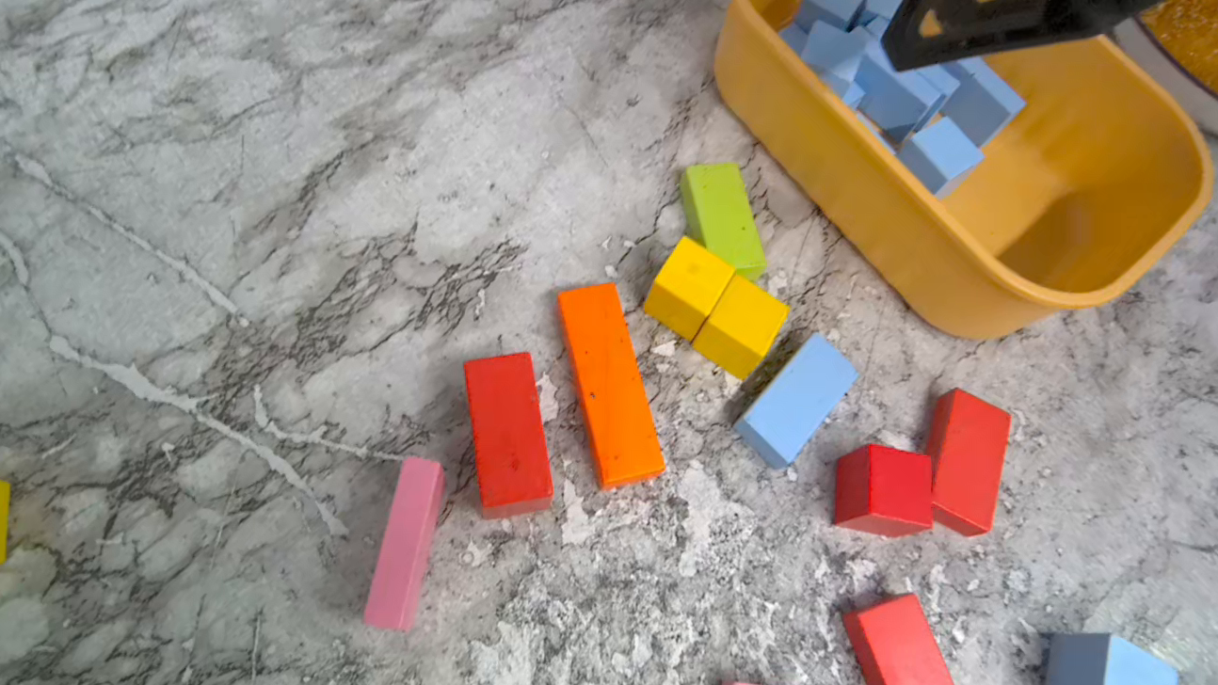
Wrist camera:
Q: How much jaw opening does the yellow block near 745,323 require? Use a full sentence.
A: The real width of the yellow block near 745,323 is roughly 29 millimetres.
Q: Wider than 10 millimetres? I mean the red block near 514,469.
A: Yep.
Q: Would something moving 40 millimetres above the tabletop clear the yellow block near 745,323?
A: Yep.
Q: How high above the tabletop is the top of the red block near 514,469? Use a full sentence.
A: Measured up from the tabletop, the highest point of the red block near 514,469 is at 28 millimetres.
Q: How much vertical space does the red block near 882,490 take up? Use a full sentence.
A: The red block near 882,490 rises 29 millimetres from the tabletop.
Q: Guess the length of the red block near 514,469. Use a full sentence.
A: Lengthwise, the red block near 514,469 comes in at around 60 millimetres.
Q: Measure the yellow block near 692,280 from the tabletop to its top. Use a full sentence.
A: In this pose, the height of the yellow block near 692,280 is 30 millimetres.
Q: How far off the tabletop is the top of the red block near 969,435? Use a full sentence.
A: Measured up from the tabletop, the highest point of the red block near 969,435 is at 16 millimetres.
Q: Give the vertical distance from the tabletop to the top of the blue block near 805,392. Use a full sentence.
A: Measured up from the tabletop, the highest point of the blue block near 805,392 is at 16 millimetres.
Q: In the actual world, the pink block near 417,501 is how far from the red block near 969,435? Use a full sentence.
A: The pink block near 417,501 and the red block near 969,435 are 247 millimetres apart.
